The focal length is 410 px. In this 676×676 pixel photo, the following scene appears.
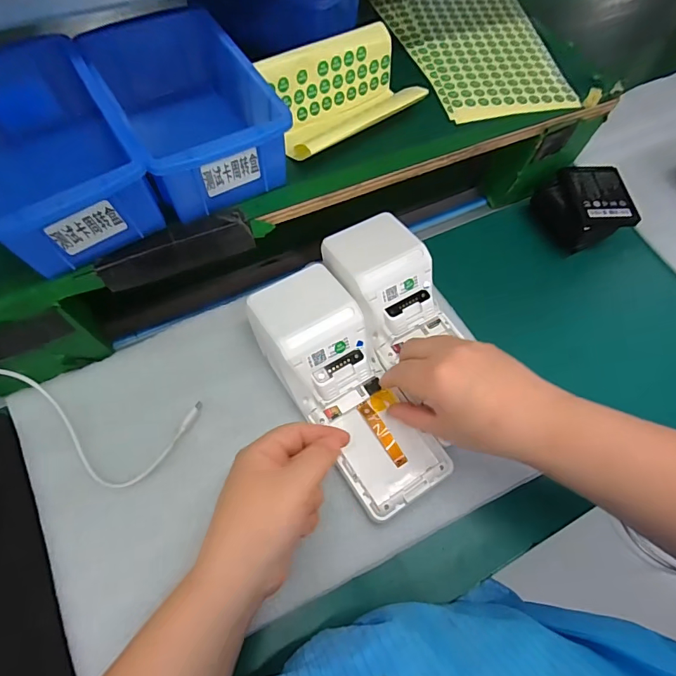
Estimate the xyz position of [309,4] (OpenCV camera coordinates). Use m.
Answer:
(-0.021, -0.258, 0.351)

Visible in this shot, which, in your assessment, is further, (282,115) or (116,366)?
(116,366)

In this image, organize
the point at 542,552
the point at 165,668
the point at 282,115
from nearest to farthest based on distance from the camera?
the point at 165,668 → the point at 282,115 → the point at 542,552

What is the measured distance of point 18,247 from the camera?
247 mm

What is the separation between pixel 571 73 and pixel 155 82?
1.484 m

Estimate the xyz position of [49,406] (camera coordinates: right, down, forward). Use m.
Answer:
(-0.227, 0.057, 0.325)

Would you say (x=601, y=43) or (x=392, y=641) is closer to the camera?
(x=392, y=641)

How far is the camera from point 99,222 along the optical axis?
0.863 feet

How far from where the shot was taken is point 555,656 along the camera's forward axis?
18.0 cm

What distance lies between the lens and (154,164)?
0.251 m

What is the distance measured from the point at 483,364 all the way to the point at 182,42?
0.327m

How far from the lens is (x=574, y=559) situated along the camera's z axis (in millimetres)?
555

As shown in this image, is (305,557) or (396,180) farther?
(396,180)

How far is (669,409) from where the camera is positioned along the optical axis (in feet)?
1.404

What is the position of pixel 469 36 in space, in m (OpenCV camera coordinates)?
(0.129, -0.288, 0.428)

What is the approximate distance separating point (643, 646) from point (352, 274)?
294 mm

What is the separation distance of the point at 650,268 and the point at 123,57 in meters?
0.527

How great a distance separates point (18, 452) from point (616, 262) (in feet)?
1.971

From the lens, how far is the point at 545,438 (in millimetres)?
244

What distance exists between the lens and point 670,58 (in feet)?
3.866

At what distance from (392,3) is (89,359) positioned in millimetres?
451

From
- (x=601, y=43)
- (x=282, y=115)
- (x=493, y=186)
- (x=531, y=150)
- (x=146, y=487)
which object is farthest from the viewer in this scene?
(x=601, y=43)

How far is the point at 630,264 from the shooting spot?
45.6cm
